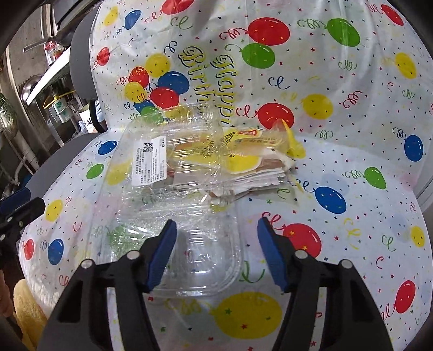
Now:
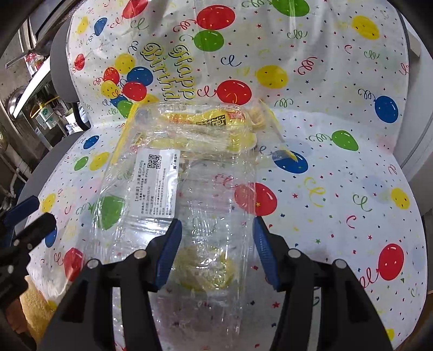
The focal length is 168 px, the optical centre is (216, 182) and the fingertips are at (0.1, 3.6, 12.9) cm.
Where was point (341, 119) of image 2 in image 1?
[373, 155]
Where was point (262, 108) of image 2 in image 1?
[302, 137]
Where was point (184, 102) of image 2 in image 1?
[220, 119]
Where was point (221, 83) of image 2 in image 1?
[264, 104]
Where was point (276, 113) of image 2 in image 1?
[315, 144]
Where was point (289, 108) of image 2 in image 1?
[329, 141]
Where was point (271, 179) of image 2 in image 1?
[315, 220]
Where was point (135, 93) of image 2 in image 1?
[164, 101]
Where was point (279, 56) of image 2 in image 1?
[328, 85]
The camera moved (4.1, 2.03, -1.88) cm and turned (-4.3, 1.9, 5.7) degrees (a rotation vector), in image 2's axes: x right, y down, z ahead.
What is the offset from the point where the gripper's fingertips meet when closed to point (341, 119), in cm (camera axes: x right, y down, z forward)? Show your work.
Match in image 1: (373, 155)
Lens distortion: too large to triangulate
Estimated depth: about 19.7 cm
Right of the camera: about 20.0 cm
Down from the camera: about -10.1 cm
From the fingertips = (right, down, depth) - fingertips = (20.0, -10.1, 19.7) - (0.1, 3.6, 12.9) = (19.9, -13.7, 6.8) cm
Between the fingers? no
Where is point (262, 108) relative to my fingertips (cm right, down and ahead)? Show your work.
Match in image 1: (302, 137)
Lens distortion: too large to triangulate
Estimated depth: about 23.6 cm
Right of the camera: about 7.2 cm
Down from the camera: about -11.5 cm
From the fingertips = (right, down, depth) - fingertips = (7.2, -11.5, 23.6) - (0.1, 3.6, 12.9) = (7.1, -15.1, 10.7) cm
Between the fingers? no
